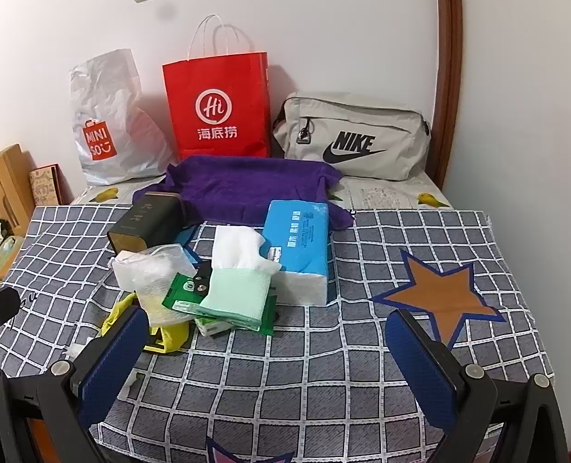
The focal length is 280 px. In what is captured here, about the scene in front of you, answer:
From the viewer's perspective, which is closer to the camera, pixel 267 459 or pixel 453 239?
pixel 267 459

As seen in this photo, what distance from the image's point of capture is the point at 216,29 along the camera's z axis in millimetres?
572

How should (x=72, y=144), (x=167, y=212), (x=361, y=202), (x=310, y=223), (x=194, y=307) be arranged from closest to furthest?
(x=194, y=307) < (x=310, y=223) < (x=167, y=212) < (x=361, y=202) < (x=72, y=144)

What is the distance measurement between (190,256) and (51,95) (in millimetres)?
827

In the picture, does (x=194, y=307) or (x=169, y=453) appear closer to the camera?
(x=169, y=453)

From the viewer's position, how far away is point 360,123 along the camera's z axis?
0.583 meters

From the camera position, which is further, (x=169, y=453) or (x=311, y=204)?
(x=311, y=204)

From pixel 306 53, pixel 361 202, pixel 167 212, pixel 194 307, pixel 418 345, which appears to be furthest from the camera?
pixel 306 53

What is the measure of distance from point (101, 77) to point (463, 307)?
2.541 ft

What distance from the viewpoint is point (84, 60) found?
1.861 ft

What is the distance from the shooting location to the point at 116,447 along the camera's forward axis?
7.01 inches

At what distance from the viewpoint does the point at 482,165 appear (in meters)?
0.569

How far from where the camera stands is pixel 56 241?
0.433m

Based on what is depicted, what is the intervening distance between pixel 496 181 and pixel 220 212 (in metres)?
0.616

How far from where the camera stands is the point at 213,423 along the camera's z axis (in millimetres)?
212

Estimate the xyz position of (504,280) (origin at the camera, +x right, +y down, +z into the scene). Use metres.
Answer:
(0.355, 0.078, 0.348)

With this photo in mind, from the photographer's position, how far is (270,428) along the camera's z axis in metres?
0.210

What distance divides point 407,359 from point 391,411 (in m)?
0.202

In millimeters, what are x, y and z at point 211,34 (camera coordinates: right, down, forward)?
(-182, -510, 578)

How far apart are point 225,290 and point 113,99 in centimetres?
51.0

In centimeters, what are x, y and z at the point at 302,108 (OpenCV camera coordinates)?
(4.3, -28.1, 60.0)

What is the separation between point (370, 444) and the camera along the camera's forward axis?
7.86 inches

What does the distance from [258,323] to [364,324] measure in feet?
0.390
